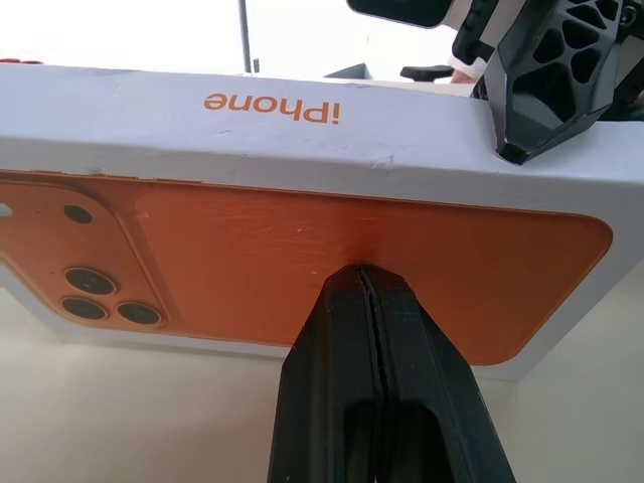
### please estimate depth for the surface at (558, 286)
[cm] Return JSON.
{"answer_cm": 9.9}

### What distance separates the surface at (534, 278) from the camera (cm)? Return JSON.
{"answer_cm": 9.7}

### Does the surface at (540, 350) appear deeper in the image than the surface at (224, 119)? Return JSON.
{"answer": true}

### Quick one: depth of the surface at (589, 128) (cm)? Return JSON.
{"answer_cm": 8.5}

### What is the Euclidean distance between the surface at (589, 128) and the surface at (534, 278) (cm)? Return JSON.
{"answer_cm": 3.6}

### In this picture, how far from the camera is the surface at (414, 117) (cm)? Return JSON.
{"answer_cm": 8.5}

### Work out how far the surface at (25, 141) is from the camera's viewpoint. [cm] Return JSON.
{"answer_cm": 8.2}

